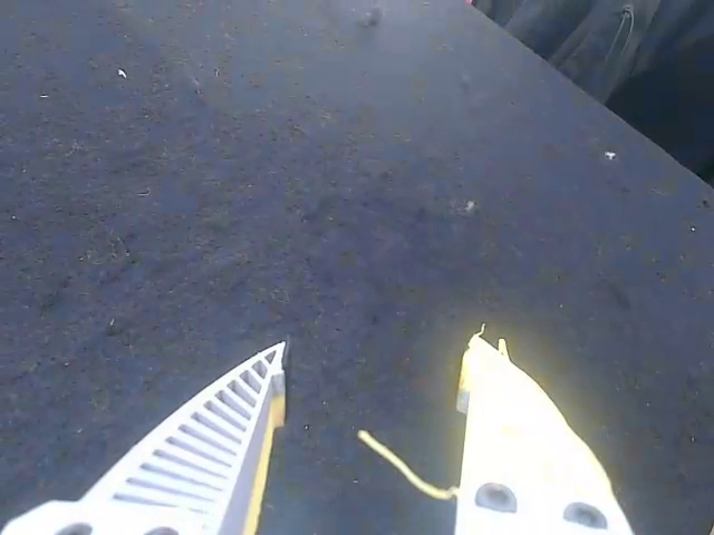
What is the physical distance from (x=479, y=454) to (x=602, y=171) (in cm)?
31.4

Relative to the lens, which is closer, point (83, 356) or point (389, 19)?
point (83, 356)

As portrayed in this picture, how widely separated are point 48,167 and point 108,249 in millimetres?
54

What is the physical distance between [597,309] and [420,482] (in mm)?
145

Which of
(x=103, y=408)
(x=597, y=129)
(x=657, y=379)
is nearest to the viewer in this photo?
(x=103, y=408)

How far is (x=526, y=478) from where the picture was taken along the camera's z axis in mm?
81

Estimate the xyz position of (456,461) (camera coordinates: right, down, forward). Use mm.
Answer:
(46, 81, 205)

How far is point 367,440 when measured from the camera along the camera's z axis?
7.91 inches

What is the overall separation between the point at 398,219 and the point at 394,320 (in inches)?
2.48

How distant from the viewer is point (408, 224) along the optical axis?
27.4cm

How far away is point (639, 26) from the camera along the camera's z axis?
479 millimetres

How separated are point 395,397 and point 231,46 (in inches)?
9.44

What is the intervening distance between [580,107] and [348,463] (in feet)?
1.068

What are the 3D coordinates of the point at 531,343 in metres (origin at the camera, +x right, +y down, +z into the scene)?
(0.092, 0.040, 0.250)

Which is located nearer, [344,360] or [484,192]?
[344,360]

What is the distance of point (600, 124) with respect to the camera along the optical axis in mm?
379

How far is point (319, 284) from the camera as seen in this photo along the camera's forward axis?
9.34 inches

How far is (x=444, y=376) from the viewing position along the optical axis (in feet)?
0.745

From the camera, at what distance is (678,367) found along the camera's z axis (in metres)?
0.264

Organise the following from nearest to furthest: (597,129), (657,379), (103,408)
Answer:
(103,408) < (657,379) < (597,129)

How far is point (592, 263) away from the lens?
29.2 cm

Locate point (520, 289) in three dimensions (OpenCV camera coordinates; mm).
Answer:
(93, 15, 269)

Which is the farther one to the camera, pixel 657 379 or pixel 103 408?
pixel 657 379
